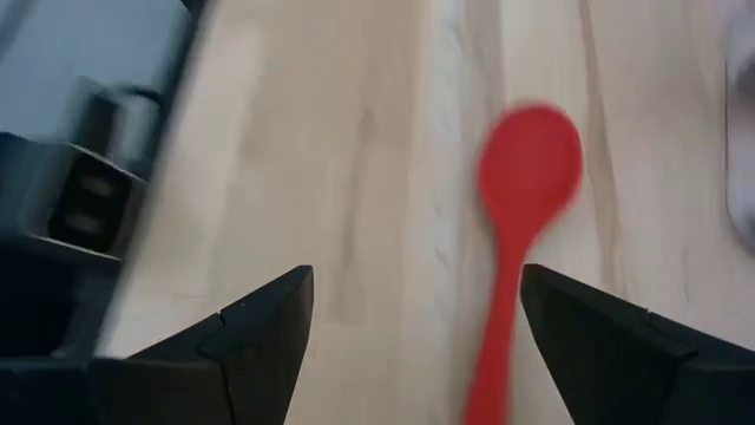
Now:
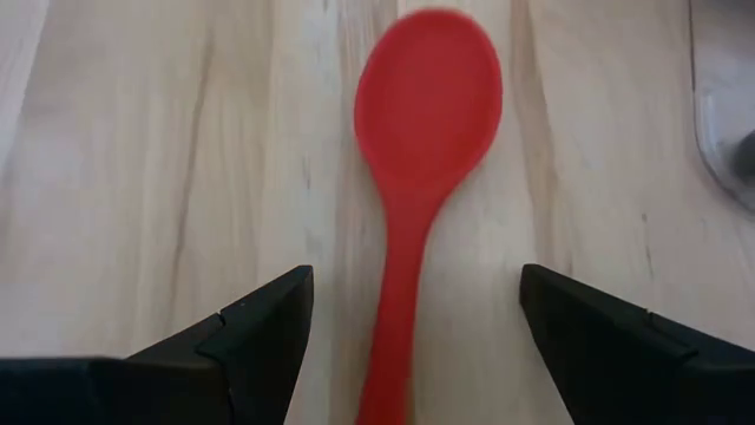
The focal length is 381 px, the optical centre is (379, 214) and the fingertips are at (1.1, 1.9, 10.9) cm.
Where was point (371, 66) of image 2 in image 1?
[488, 140]
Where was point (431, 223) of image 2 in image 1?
[530, 252]
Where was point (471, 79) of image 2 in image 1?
[561, 153]
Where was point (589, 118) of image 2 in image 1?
[645, 182]
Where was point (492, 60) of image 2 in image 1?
[574, 138]
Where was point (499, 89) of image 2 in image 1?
[580, 156]
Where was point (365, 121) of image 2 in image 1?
[483, 176]
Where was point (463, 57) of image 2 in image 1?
[555, 138]
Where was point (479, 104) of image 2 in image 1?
[565, 166]
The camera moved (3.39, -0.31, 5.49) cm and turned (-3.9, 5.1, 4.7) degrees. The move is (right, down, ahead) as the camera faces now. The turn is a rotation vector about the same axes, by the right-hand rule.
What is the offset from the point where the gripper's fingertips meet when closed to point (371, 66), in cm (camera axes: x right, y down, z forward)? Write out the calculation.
Same point in image 1: (488, 140)
Lens distortion: small
Corrected for the turn = (488, 140) rotated by (3.9, -5.1, -4.7) degrees = (446, 107)
Parallax in x = 446 - 371 = 75 px
Pixels from centre = 446 - 379 = 67 px
Depth = (focal length * move right - pixels from centre * move ahead) / parallax = (381 * 3.39 - 67 * 5.49) / 75 = (1291.59 - 367.83) / 75 = 923.76 / 75 = 12.3 cm
Right of the camera = (x - centre x) * depth / focal length = (371 - 379) * 12.3 / 381 = -0.3 cm
Down from the camera = (y - centre y) * depth / focal length = (66 - 214) * 12.3 / 381 = -4.8 cm
From the fingertips = (right, down, depth) - fingertips = (-0.3, -4.8, 12.3) - (1.1, 1.9, 10.9) = (-1.4, -6.7, 1.4) cm
Between the fingers? no
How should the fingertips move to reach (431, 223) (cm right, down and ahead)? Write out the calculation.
Same point in image 1: (530, 252)
Lens distortion: small
Corrected for the turn = (530, 252) rotated by (3.9, -5.1, -4.7) degrees = (493, 215)
Parallax in x = 493 - 431 = 62 px
Pixels from centre = 493 - 379 = 114 px
Depth = (focal length * move right - pixels from centre * move ahead) / parallax = (381 * 3.39 - 114 * 5.49) / 62 = (1291.59 - 625.86) / 62 = 665.73 / 62 = 10.7 cm
Right of the camera = (x - centre x) * depth / focal length = (431 - 379) * 10.7 / 381 = 1.5 cm
Down from the camera = (y - centre y) * depth / focal length = (223 - 214) * 10.7 / 381 = 0.3 cm
From the fingertips = (right, down, depth) - fingertips = (1.5, 0.3, 10.7) - (1.1, 1.9, 10.9) = (0.4, -1.6, -0.2) cm
Between the fingers? maybe
